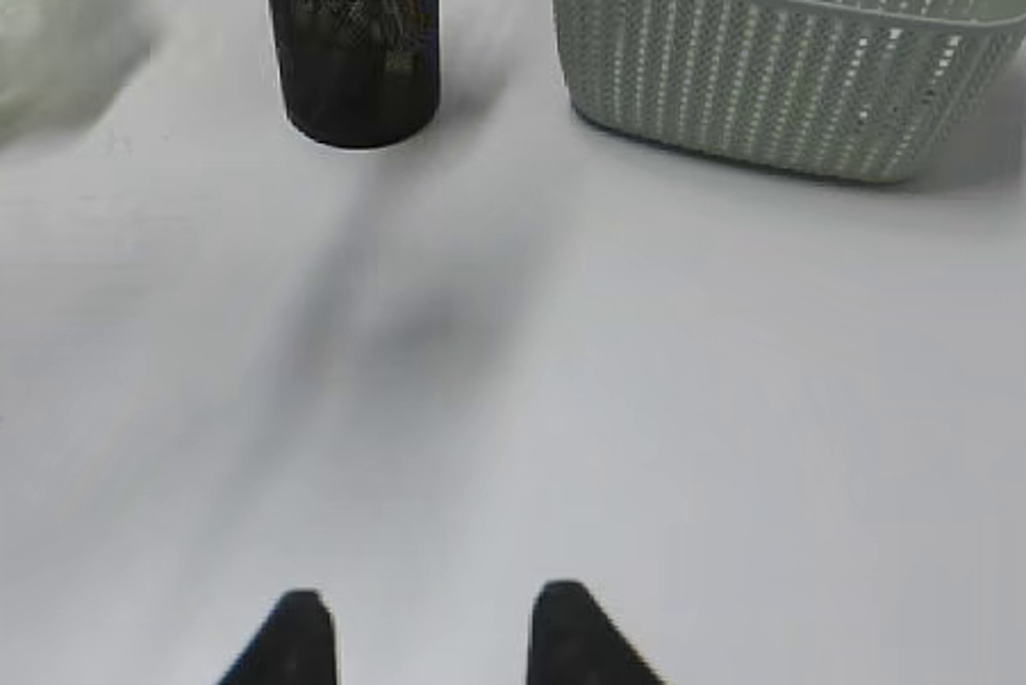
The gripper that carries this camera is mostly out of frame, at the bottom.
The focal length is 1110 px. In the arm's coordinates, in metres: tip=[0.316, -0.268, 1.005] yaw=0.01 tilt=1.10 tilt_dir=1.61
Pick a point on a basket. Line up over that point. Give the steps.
Basket: at (801, 55)
Going straight down, the gripper lands: below the picture
Gap right in the picture: about 0.138 m
Gap up in the picture: about 0.328 m
Picture right, in the arm's axes = (cos(yaw), sin(yaw)) = (cos(0.01), sin(0.01)) = (1.000, 0.010)
Picture up, in the arm's axes = (-sin(yaw), cos(yaw)) = (-0.010, 1.000)
Move = gap right * picture right + gap up * picture up = 0.138 * (1.000, 0.010) + 0.328 * (-0.010, 1.000) = (0.135, 0.329) m
New position = tip + move = (0.316, -0.268) + (0.135, 0.329) = (0.451, 0.061) m
Length of the move = sqrt(0.135^2 + 0.329^2) = 0.356 m
Already lined up (within 0.02 m)? 0.356 >= 0.02, so no
